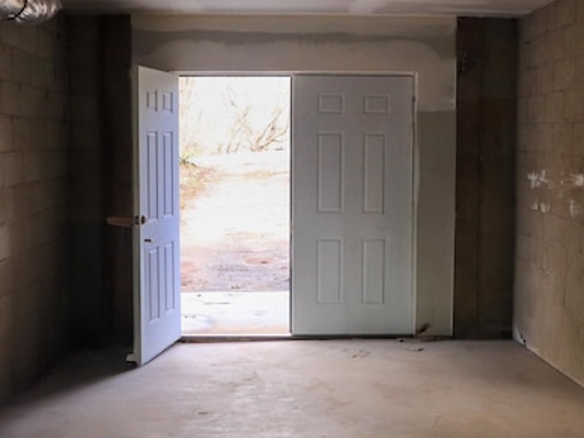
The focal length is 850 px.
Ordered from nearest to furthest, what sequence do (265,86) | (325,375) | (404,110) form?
(325,375) → (404,110) → (265,86)

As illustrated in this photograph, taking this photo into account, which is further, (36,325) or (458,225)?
(458,225)

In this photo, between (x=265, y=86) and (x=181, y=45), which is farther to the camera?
(x=265, y=86)

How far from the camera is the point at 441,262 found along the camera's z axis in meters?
6.52

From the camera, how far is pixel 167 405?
484 cm

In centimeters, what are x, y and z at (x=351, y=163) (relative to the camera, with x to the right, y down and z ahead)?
(45, -42, 650)

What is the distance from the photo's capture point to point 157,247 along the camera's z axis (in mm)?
5922

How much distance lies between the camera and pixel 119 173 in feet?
20.9

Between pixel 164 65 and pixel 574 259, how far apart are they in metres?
3.20

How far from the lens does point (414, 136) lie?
6483 millimetres

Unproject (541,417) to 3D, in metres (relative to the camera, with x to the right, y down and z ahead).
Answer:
(1.36, 1.09, 4.63)

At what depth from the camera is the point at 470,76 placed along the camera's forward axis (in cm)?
645

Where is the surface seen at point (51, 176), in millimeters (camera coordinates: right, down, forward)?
(-1658, -290, 5911)

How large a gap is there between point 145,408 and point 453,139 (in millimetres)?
3146

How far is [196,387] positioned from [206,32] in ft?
8.77

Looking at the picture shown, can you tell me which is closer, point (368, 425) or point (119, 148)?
point (368, 425)

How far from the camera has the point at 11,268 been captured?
5.08 meters

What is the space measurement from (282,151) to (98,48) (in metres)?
11.1

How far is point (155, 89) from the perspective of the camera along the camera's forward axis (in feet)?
19.3

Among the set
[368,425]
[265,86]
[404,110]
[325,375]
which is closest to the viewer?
[368,425]

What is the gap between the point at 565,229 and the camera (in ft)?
18.1

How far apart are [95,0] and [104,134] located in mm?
1047

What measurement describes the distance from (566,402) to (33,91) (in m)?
3.80
